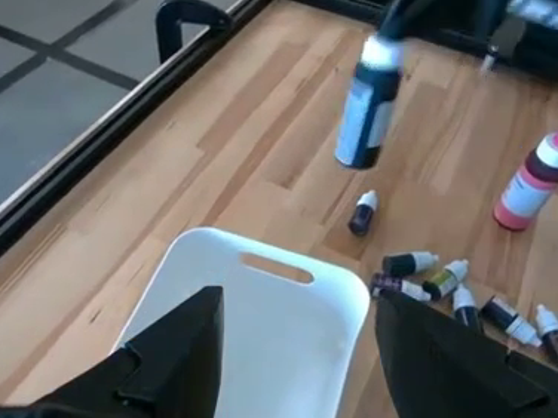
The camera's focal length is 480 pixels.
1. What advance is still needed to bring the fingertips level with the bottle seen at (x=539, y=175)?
about 30.1 centimeters
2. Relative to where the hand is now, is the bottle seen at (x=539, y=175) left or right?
right
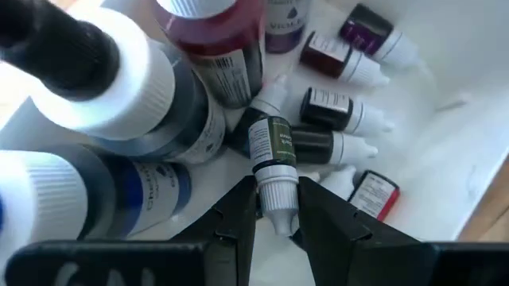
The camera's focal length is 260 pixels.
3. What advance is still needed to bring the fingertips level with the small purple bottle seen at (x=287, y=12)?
about 3.0 centimeters
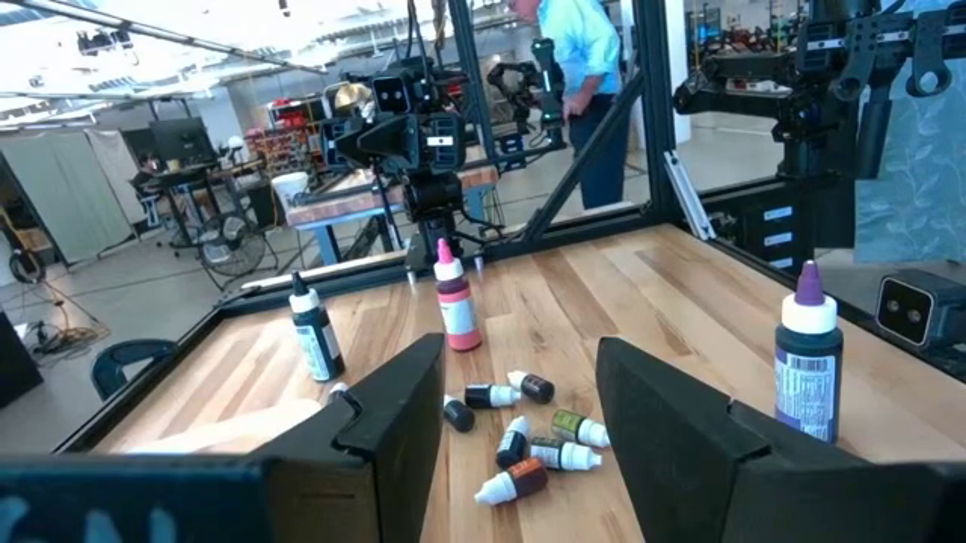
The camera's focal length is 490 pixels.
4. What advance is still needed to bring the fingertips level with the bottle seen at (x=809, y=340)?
about 15.5 centimeters
